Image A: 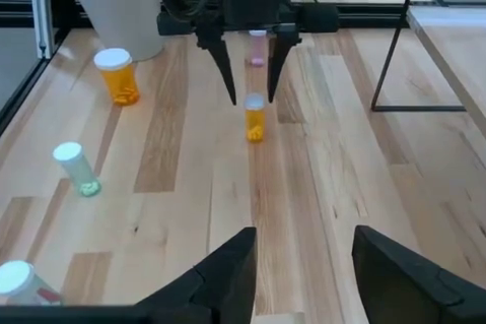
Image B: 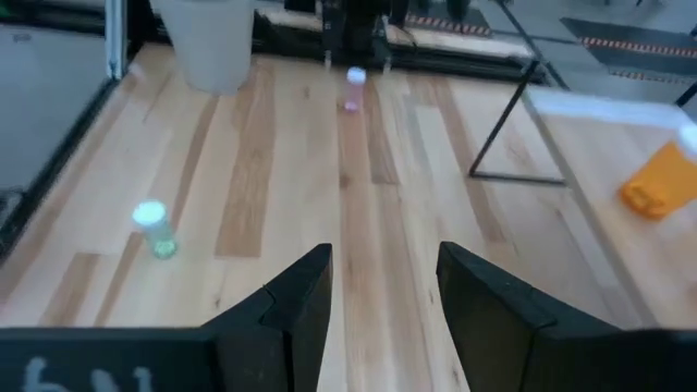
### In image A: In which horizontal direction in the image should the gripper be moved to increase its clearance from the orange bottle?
right

